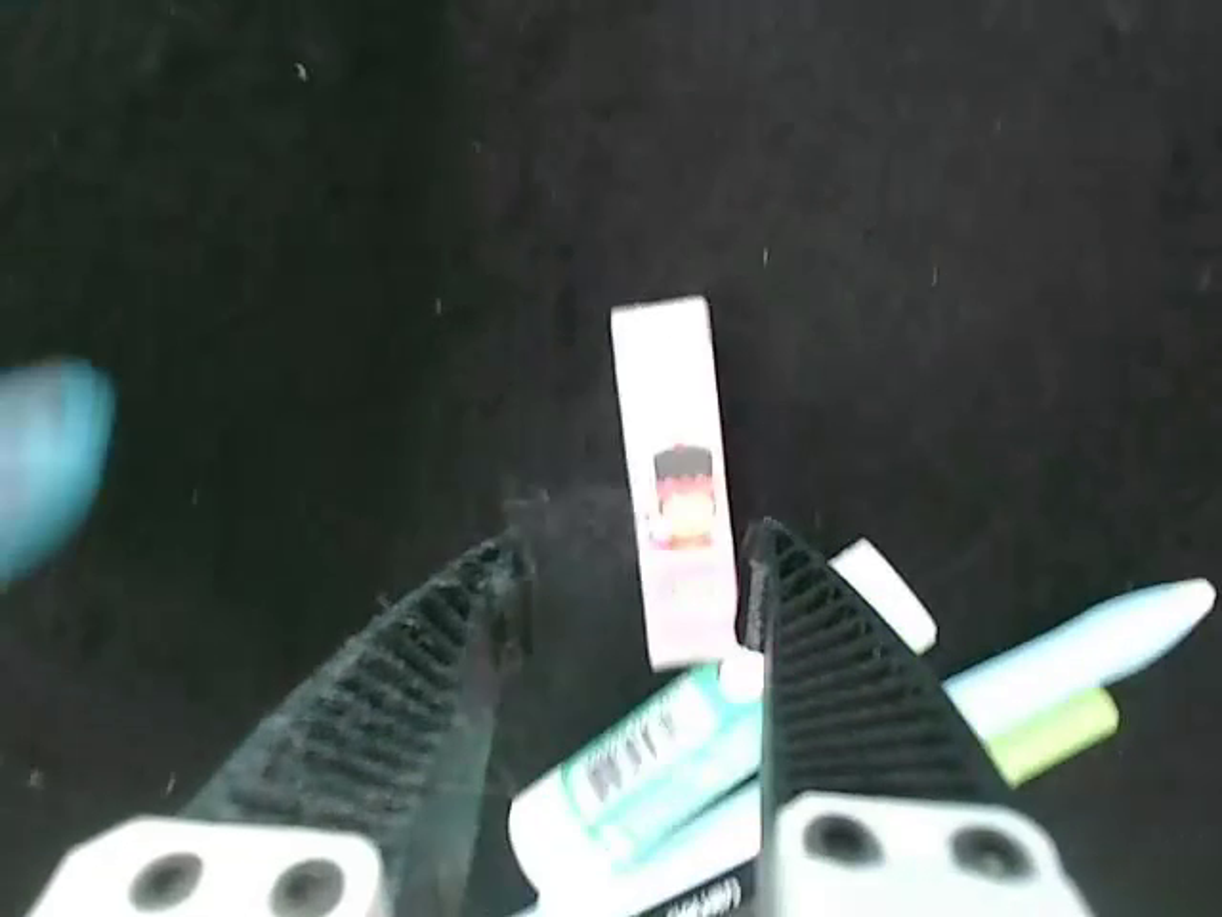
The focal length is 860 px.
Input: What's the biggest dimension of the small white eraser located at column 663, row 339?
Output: 63 mm
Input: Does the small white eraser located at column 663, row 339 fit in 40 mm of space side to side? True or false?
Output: true
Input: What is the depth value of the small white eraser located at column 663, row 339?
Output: 147 mm
